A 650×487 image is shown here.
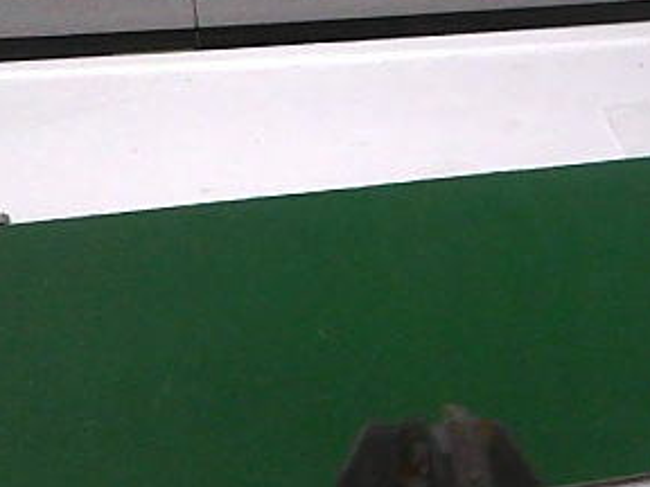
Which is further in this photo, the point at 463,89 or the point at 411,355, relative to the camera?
the point at 463,89

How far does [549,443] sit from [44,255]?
195 millimetres

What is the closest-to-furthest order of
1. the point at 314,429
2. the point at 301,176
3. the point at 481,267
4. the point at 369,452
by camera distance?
1. the point at 369,452
2. the point at 314,429
3. the point at 481,267
4. the point at 301,176

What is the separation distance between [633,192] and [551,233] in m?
0.04

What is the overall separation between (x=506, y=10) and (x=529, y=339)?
309 millimetres

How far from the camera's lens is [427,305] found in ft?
1.29

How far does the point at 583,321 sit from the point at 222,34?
32.0 centimetres

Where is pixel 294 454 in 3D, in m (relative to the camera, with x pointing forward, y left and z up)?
(0.350, 0.009, -0.066)

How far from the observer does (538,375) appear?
370 mm

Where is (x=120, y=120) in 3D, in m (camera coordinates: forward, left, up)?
(0.580, 0.104, 0.063)

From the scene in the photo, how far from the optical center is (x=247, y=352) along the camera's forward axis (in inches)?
14.97

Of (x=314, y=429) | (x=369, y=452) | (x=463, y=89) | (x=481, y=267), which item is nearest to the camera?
(x=369, y=452)

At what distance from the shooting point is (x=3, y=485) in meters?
0.34

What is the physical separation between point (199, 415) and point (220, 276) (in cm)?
6.2

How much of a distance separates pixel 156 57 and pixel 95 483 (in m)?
0.33

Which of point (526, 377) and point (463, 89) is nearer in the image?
point (526, 377)

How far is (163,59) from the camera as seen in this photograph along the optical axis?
617 mm

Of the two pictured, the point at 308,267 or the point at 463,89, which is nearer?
the point at 308,267

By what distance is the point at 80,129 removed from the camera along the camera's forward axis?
576 millimetres

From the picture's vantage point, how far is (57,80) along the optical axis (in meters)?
0.60

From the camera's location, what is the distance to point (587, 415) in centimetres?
35.7

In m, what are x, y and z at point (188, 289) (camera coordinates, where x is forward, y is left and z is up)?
(0.401, 0.048, -0.016)

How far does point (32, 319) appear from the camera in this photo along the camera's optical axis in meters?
0.39
